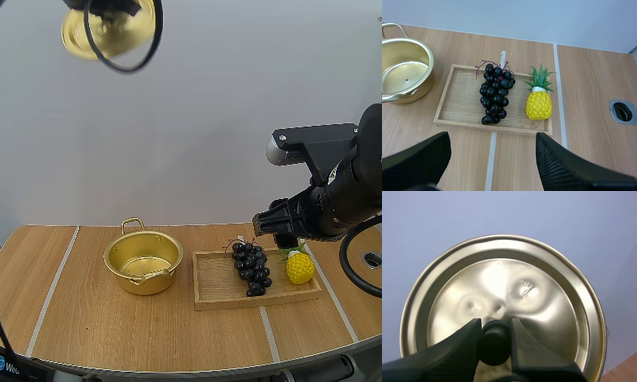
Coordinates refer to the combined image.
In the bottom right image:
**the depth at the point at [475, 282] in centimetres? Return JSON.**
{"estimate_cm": 15.0}

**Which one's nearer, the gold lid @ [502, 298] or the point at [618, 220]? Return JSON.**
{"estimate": "gold lid @ [502, 298]"}

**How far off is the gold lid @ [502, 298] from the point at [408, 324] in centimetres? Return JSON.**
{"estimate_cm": 9.1}

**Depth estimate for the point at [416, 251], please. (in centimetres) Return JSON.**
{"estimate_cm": 26.2}

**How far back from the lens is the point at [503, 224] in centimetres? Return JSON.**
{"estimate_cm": 28.6}

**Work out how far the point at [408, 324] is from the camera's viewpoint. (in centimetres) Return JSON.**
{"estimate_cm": 14.5}

